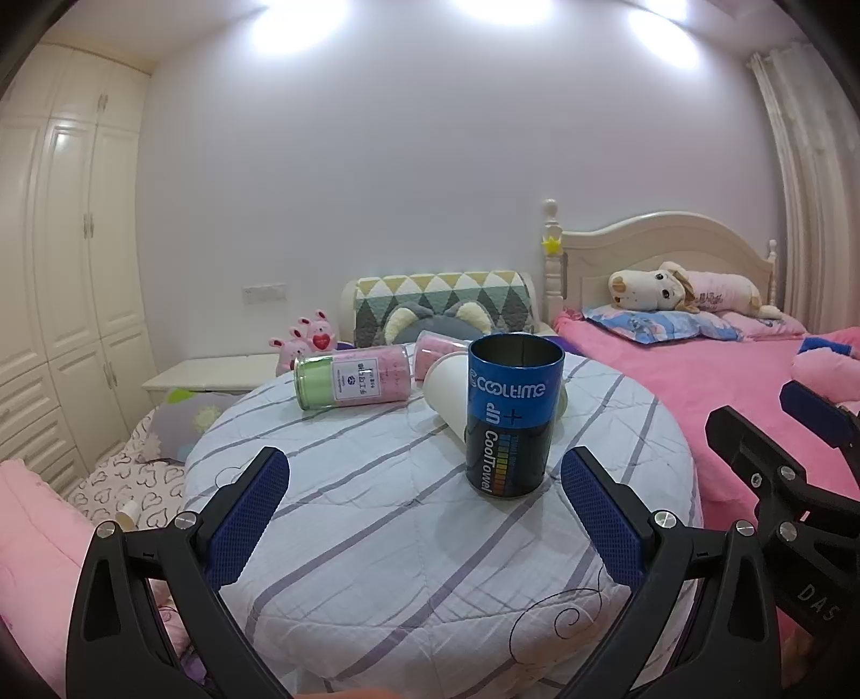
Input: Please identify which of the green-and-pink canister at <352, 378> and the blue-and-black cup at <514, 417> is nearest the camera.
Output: the blue-and-black cup
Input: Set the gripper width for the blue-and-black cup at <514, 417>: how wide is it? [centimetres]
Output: 6.0 cm
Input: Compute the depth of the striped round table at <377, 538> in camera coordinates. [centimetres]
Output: 19.0 cm
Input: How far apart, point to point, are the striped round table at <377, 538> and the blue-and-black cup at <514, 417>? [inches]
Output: 4.6 in
